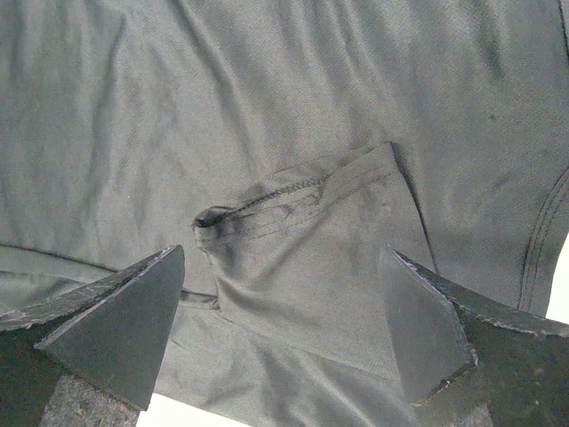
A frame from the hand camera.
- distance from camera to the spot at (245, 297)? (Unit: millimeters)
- 253 millimeters.
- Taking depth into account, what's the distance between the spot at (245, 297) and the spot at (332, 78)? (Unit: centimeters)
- 15.9 centimeters.
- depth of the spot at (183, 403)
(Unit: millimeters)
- 294 millimeters.
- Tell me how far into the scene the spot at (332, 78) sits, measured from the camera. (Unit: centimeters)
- 20.5 centimeters.
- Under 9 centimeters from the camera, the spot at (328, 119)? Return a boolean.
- False
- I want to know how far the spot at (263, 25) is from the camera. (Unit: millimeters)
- 211 millimeters.
